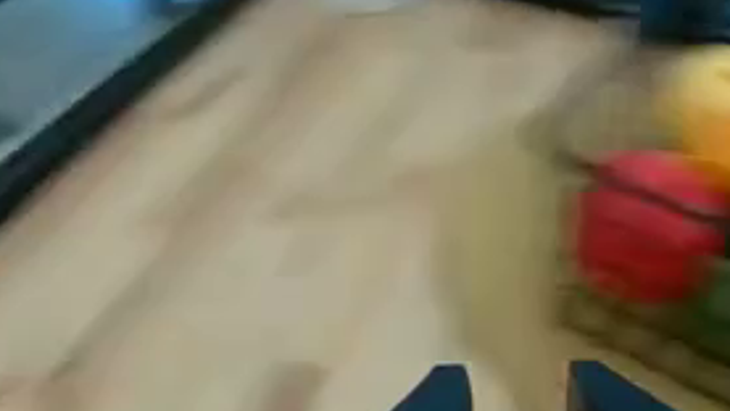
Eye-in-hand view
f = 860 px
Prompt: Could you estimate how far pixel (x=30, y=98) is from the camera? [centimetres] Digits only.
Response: 216.5

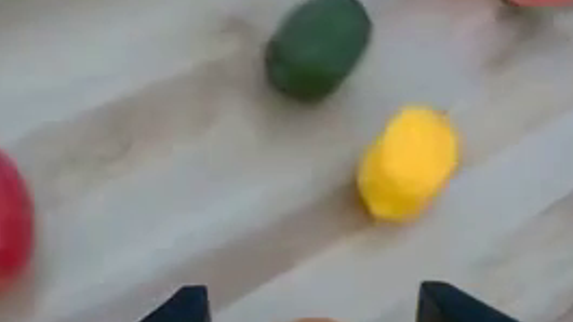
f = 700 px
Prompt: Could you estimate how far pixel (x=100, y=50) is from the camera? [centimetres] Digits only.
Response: 40.2

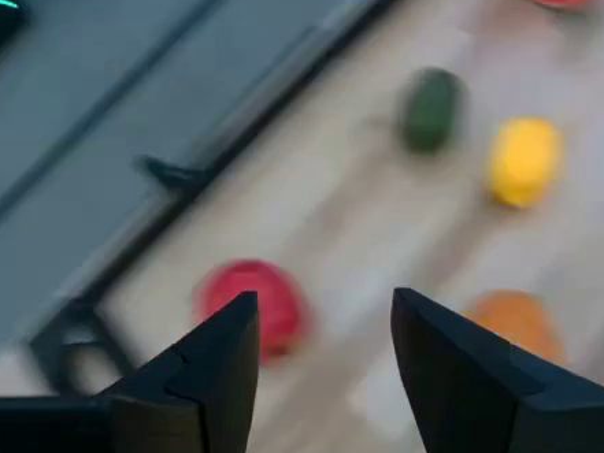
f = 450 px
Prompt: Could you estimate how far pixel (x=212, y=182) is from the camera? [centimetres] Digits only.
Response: 43.5

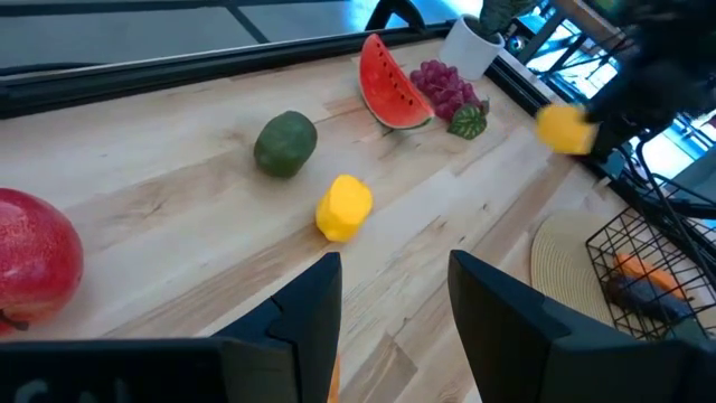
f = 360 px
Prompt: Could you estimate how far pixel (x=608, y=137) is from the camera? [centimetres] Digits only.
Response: 62.7

